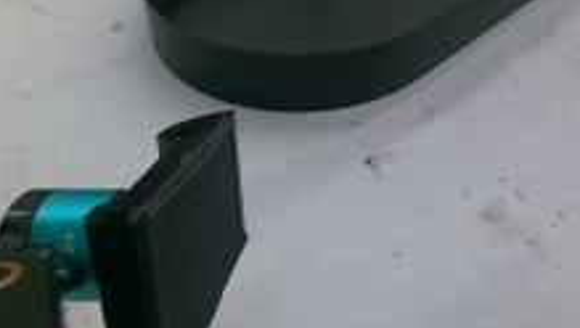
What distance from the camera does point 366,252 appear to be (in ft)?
0.647

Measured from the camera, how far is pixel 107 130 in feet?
0.818

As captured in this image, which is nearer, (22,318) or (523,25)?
(22,318)

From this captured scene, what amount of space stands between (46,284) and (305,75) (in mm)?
175

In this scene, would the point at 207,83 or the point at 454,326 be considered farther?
the point at 207,83

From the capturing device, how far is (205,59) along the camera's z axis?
0.246 metres

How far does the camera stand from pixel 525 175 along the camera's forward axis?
0.215 metres

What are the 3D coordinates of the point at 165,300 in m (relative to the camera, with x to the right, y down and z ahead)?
(-0.016, 0.018, 0.080)

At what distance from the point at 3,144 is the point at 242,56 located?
0.100 meters

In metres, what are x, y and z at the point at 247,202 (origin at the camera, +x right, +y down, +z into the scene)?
(-0.014, 0.014, 0.217)

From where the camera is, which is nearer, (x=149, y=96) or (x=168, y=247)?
(x=168, y=247)

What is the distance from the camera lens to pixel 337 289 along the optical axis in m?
0.189

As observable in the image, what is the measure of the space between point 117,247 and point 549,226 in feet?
0.552

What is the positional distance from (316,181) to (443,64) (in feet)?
0.309

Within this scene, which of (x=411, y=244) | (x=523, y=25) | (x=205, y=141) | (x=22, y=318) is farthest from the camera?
(x=523, y=25)

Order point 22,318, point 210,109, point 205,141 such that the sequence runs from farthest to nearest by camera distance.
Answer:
point 210,109 → point 205,141 → point 22,318

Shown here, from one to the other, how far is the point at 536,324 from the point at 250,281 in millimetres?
93

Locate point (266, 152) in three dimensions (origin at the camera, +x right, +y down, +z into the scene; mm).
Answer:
(-8, -5, 234)

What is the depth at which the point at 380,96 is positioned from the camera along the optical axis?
0.825 feet

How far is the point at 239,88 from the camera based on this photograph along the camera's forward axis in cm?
24.7

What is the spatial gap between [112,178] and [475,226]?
13.7 cm

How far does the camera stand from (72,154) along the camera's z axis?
0.241 meters

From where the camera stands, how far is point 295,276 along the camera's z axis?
0.634 feet
